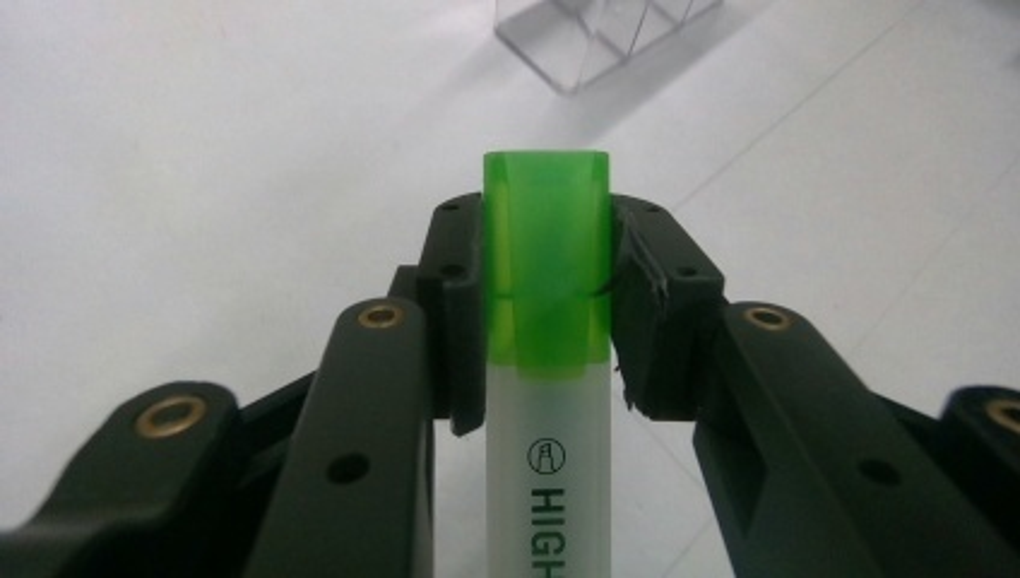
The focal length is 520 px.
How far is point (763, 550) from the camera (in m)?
0.063
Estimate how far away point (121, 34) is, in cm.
25.2
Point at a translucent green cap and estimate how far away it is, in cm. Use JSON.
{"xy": [547, 186], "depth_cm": 9.8}
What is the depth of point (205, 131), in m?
0.233
